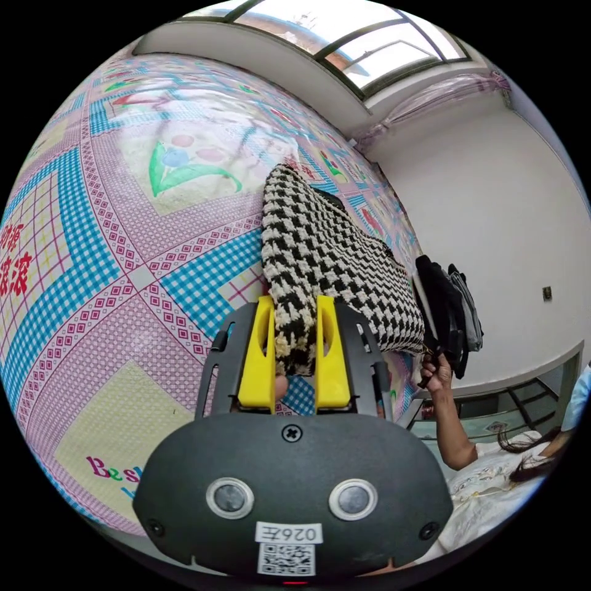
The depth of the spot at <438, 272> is 22.2 inches.
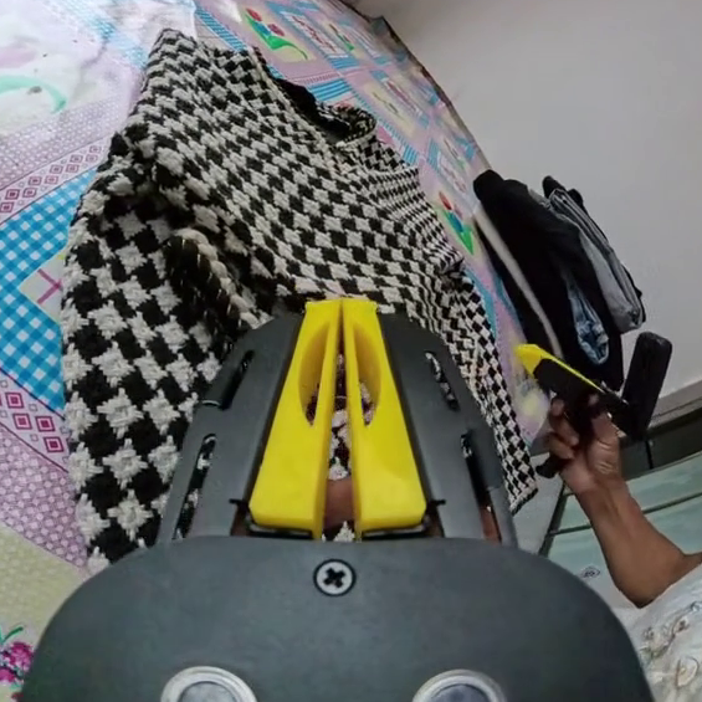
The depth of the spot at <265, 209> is 8.6 inches.
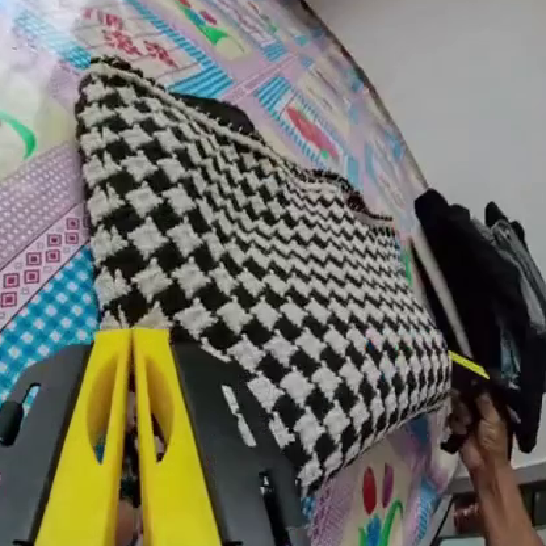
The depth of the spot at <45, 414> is 2.8 inches.
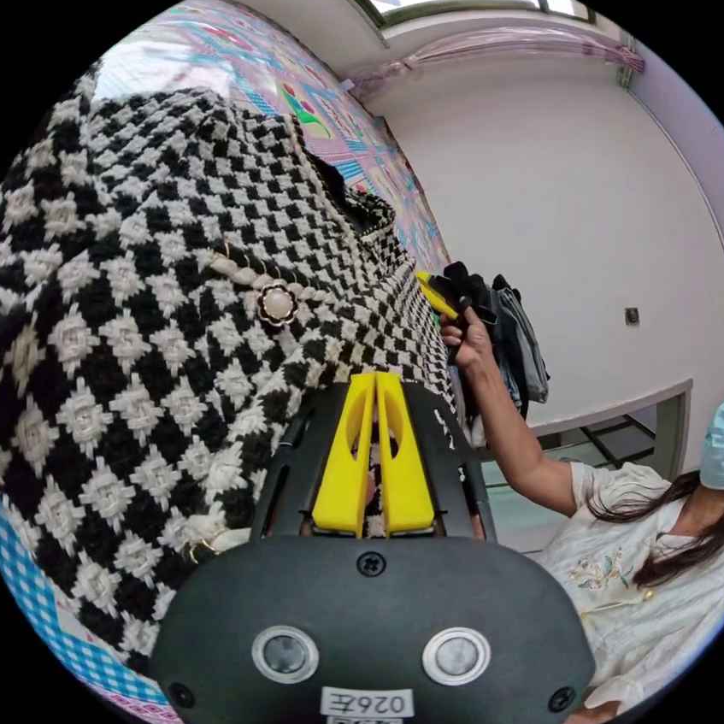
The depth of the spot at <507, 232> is 38.7 inches.
